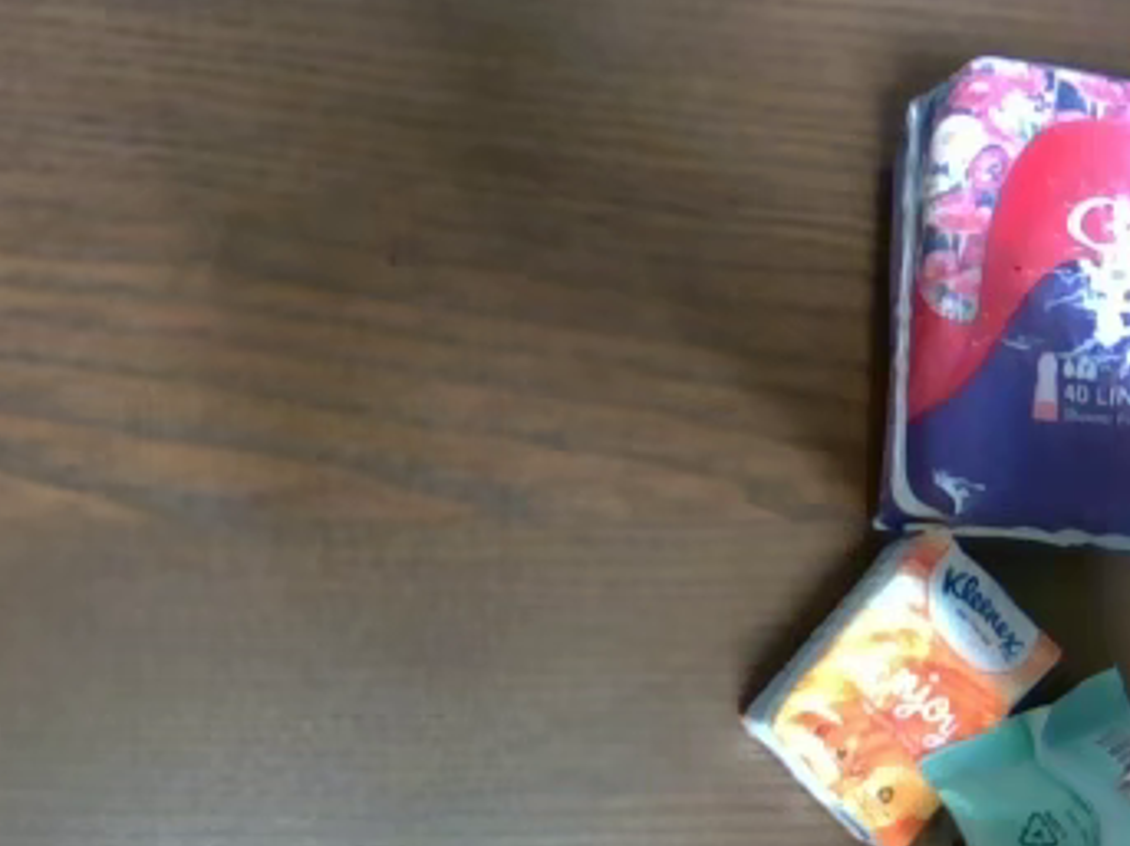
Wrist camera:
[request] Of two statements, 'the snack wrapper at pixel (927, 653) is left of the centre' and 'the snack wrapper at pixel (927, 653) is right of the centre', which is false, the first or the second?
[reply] the first
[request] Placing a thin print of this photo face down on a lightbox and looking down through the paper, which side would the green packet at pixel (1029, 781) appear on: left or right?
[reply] left
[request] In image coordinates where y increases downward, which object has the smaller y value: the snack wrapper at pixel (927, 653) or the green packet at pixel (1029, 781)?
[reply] the snack wrapper
